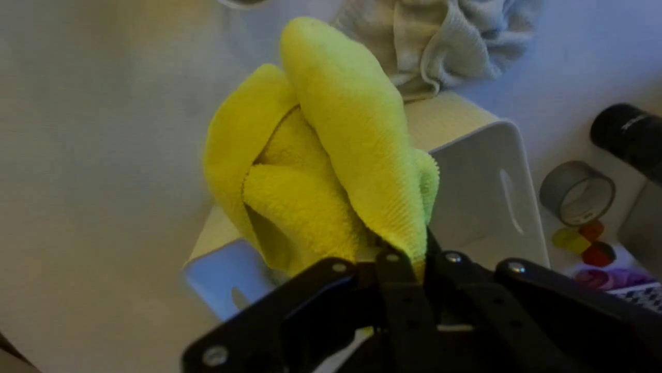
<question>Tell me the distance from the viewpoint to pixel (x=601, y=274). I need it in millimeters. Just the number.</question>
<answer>680</answer>
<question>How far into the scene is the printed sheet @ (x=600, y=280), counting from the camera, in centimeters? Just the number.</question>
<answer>68.0</answer>
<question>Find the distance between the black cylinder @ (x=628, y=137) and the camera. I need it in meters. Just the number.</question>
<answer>0.498</answer>
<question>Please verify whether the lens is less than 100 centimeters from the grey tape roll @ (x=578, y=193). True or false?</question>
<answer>True</answer>
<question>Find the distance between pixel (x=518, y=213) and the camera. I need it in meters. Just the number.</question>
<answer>0.454</answer>
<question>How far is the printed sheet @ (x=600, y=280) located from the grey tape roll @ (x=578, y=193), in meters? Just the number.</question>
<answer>0.225</answer>
